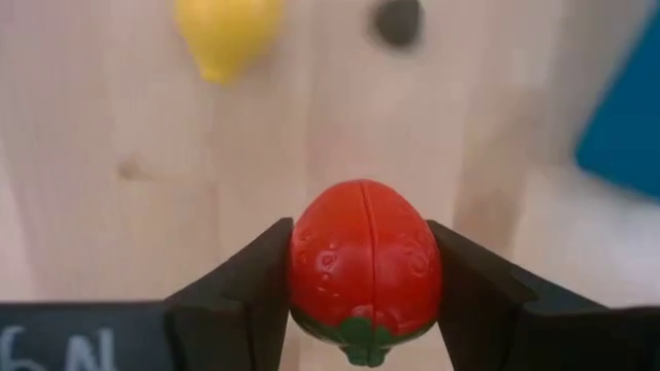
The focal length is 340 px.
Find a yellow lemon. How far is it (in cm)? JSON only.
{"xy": [228, 27], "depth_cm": 12.7}
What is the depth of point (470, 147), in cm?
20.3
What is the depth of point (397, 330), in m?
0.079
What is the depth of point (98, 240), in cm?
17.7
